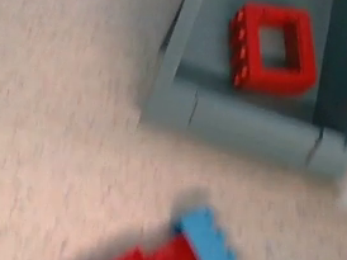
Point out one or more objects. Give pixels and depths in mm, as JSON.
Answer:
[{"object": "blue brick", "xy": [211, 250], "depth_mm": 332}]

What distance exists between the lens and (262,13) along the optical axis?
393 mm

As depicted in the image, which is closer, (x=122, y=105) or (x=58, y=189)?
(x=58, y=189)

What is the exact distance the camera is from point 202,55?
0.404 m

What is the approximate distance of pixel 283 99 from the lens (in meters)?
0.408

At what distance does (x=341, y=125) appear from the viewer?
0.353m

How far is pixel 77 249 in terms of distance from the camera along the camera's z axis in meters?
0.345

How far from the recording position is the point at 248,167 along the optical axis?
0.389m

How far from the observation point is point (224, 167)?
0.384m

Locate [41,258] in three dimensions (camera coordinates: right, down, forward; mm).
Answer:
(-87, 85, 339)

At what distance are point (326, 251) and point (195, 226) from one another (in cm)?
12.1

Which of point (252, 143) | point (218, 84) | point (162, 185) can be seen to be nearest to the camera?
point (252, 143)

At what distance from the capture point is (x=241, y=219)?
0.375 metres

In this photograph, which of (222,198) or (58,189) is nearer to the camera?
(58,189)

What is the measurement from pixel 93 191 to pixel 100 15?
13.9 centimetres

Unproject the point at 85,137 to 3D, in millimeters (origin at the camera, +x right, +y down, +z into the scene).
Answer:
(-63, 6, 368)

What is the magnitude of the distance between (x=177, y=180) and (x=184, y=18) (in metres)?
0.129

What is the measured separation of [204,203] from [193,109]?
3.18 inches
